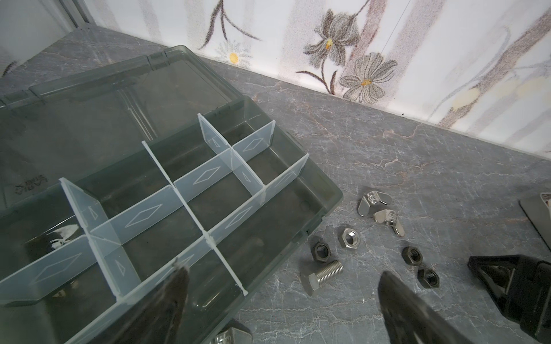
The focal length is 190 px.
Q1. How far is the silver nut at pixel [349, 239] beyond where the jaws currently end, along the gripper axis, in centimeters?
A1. 12.6 centimeters

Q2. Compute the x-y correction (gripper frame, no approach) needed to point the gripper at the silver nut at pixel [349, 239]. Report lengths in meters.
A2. 0.091 meters to the right, 0.103 meters down

